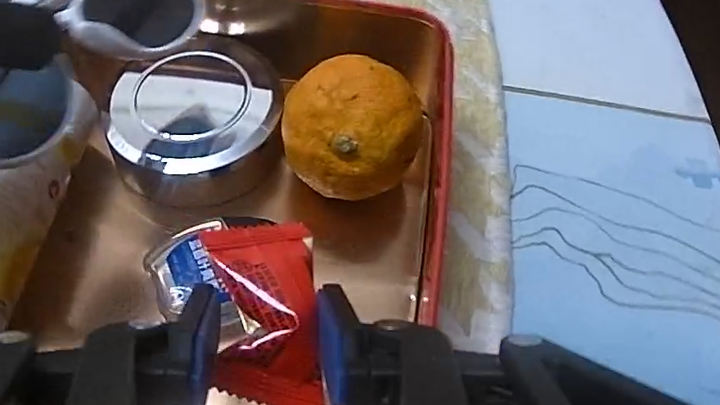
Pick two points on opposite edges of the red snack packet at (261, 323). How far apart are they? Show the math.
Physical size ≈ 4.2 cm
Edge pixels: (253, 226), (269, 404)
Size in pixels = sqrt((269 - 253)^2 + (404 - 226)^2) = 179 px
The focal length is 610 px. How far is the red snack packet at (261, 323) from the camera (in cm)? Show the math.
Depth = focal length * physical size / size in pixels = 610 * 4.2 / 179 = 14.3 cm
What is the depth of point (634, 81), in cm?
29.5
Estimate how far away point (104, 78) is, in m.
0.288
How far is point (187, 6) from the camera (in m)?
0.199
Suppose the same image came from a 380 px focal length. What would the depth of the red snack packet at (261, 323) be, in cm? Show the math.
Depth = focal length * physical size / size in pixels = 380 * 4.2 / 179 = 8.9 cm
